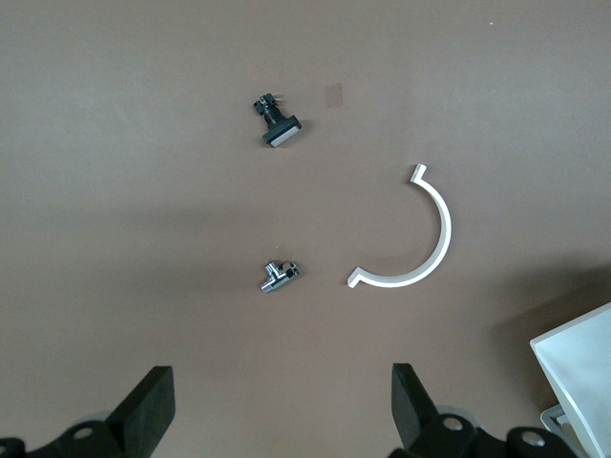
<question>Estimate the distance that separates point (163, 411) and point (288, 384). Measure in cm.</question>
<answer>47.4 centimeters</answer>
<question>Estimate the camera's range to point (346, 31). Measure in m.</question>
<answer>0.472 meters</answer>
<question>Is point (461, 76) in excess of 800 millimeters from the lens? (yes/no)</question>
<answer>no</answer>
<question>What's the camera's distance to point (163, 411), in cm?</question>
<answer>14.1 centimeters</answer>
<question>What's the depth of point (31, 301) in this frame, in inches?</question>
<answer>22.9 inches</answer>
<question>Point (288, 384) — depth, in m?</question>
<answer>0.583 meters</answer>
